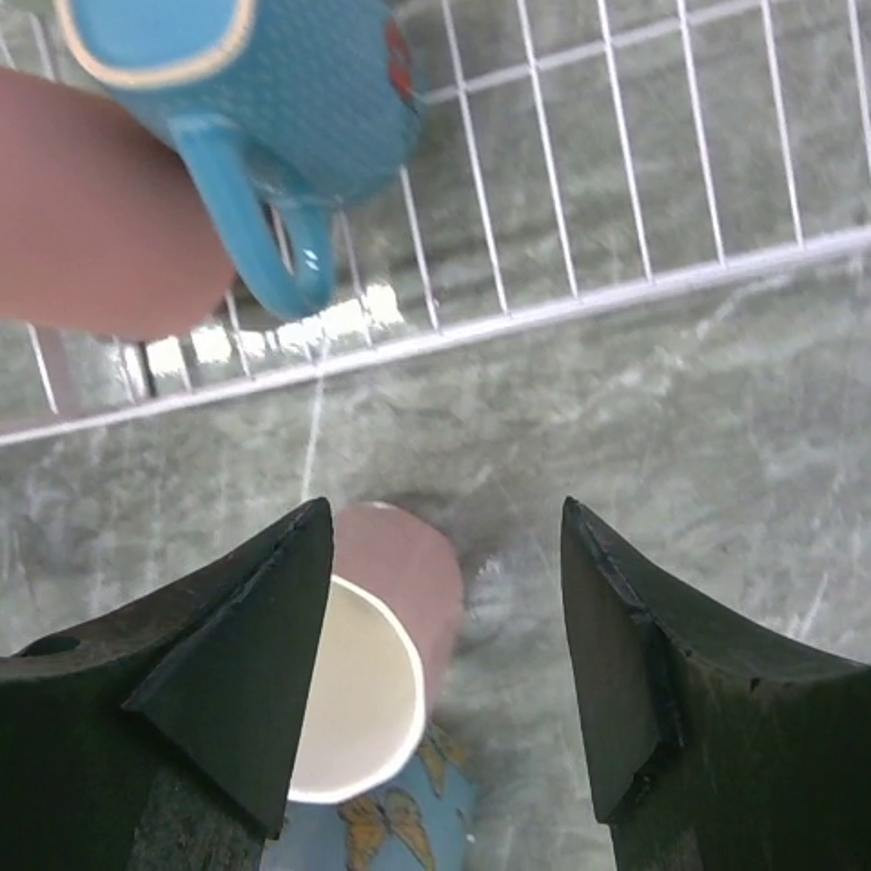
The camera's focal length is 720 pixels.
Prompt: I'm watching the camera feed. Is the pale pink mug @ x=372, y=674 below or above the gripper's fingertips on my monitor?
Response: below

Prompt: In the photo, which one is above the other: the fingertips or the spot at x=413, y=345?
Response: the spot at x=413, y=345

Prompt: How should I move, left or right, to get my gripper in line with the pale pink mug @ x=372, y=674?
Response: left

